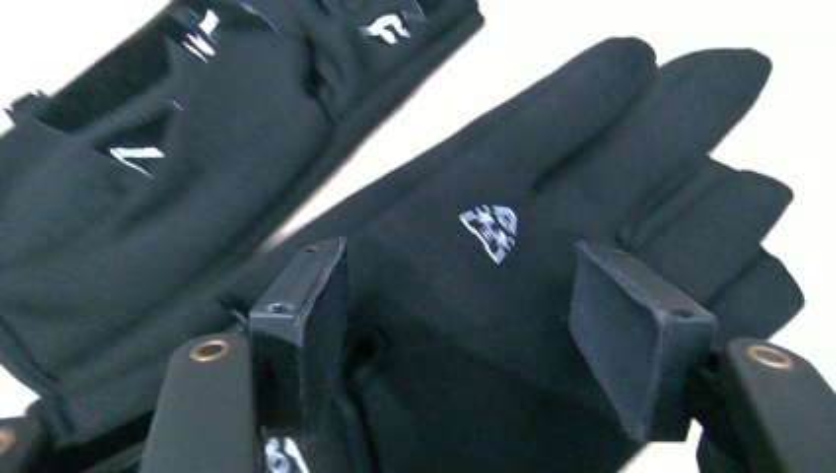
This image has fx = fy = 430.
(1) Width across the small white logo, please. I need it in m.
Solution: 0.012 meters
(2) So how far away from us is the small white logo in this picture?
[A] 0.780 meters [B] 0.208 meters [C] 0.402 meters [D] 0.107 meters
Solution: D
